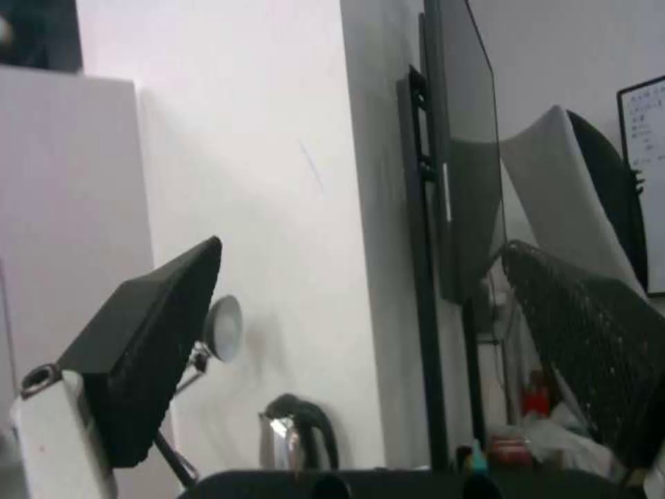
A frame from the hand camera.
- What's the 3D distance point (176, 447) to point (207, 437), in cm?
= 18.7
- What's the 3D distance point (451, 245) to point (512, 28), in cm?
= 259.6
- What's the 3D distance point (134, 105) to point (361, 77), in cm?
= 92.4
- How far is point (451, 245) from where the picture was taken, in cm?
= 63.1
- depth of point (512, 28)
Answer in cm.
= 257.4
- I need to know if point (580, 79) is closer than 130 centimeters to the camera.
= No.
